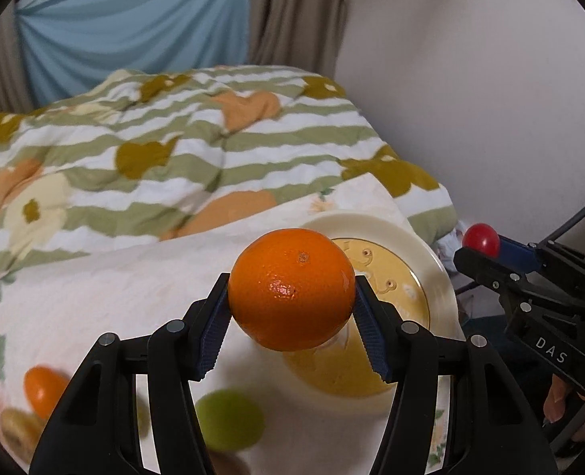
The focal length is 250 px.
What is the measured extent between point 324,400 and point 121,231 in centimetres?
42.5

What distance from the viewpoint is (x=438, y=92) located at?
57.4cm

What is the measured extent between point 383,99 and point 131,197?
0.928 m

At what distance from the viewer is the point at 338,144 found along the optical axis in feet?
2.140

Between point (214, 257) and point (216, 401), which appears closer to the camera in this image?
point (216, 401)

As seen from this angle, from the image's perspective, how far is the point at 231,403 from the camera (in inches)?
5.34

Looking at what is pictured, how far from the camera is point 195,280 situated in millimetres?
220

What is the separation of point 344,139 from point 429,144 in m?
0.316

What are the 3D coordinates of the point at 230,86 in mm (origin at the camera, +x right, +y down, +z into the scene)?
(-231, -551, 761)

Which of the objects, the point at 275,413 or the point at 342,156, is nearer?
the point at 275,413

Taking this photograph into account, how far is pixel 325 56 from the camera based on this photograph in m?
0.987

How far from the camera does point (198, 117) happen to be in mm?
561

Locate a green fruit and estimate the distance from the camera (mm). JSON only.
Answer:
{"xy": [230, 419], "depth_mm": 126}

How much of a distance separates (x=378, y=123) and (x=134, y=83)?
1.034 meters

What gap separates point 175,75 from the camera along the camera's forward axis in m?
0.803

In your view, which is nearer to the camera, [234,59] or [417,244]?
[417,244]

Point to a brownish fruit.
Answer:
(15, 431)

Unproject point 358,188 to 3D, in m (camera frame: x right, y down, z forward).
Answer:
(0.084, -0.062, 0.302)

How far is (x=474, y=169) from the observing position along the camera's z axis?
55.7 centimetres

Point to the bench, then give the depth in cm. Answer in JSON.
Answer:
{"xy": [95, 287], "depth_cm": 19.3}
